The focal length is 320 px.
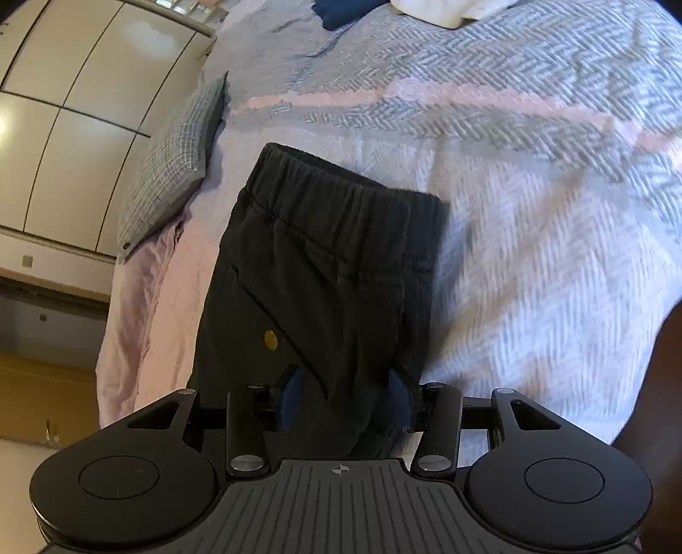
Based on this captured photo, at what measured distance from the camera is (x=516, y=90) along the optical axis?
0.487 feet

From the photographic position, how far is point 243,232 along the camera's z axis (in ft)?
0.765

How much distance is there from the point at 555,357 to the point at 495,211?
0.259 ft

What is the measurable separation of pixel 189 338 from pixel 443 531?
0.534 metres

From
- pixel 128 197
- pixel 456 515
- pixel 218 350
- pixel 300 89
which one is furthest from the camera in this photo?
pixel 128 197

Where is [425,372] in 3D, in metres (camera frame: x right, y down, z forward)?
(0.044, 0.041, 0.168)

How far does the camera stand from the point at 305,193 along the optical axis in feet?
0.634

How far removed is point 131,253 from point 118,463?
0.803 m

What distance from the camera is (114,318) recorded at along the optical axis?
702mm

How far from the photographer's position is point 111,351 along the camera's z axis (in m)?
0.701

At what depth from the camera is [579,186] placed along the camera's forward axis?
0.374 ft

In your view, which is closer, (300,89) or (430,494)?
(430,494)

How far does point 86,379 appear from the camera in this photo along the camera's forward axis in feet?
5.704

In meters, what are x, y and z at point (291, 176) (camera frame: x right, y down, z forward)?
(-0.035, -0.080, 0.199)

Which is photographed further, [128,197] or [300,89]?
[128,197]

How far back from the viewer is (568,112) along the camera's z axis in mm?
123

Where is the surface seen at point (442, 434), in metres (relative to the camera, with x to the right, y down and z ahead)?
(0.023, 0.033, 0.069)

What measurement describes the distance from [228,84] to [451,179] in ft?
2.373

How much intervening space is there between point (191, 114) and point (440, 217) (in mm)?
639

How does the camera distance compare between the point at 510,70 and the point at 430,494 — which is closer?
the point at 430,494

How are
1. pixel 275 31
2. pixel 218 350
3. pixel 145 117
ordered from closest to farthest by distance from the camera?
1. pixel 218 350
2. pixel 275 31
3. pixel 145 117

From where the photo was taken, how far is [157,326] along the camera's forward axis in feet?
2.074

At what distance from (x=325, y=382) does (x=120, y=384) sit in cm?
81.4
